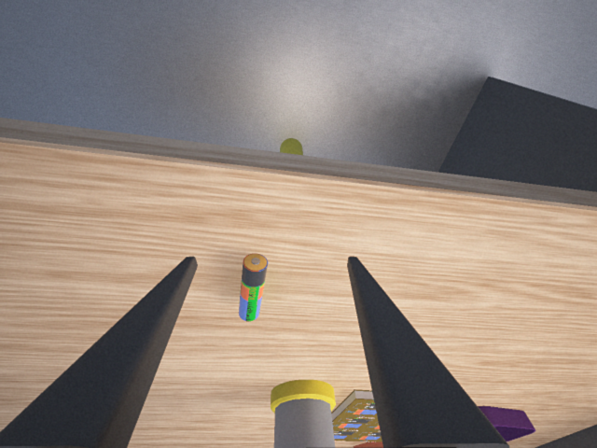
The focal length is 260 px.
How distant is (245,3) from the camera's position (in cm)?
77.1

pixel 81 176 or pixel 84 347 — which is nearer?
pixel 81 176

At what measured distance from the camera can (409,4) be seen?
31.00 inches

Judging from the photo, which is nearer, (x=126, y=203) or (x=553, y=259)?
(x=126, y=203)

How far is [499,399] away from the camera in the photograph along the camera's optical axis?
42.9 cm

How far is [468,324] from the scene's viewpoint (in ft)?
0.92

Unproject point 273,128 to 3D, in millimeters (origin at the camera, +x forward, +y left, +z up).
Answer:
(999, 93, 361)

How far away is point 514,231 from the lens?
0.20m

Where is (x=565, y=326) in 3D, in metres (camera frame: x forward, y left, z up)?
(0.290, -0.293, -0.112)

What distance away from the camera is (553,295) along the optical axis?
0.25m

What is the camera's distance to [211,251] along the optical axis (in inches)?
7.83

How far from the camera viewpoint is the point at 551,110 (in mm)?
695

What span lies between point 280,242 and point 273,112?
878 mm

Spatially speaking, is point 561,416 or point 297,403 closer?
point 297,403

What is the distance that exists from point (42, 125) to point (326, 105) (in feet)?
2.99

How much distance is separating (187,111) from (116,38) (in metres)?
0.27

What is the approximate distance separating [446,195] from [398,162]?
3.329 feet
